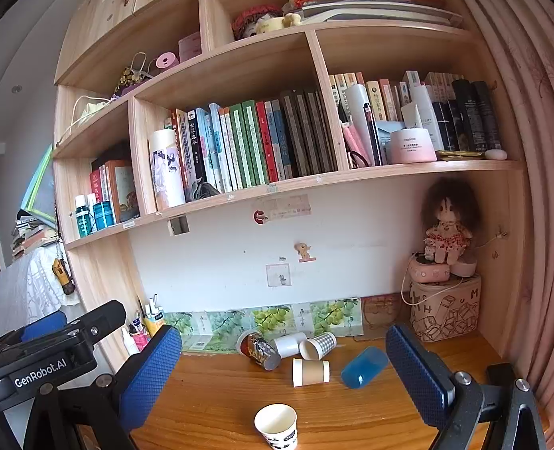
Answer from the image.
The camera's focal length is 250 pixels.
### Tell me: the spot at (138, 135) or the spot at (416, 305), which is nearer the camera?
the spot at (138, 135)

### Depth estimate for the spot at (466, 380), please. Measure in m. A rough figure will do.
approximately 0.05 m

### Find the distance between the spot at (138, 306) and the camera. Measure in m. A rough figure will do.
approximately 0.79 m

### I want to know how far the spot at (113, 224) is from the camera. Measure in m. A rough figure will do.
approximately 0.63 m

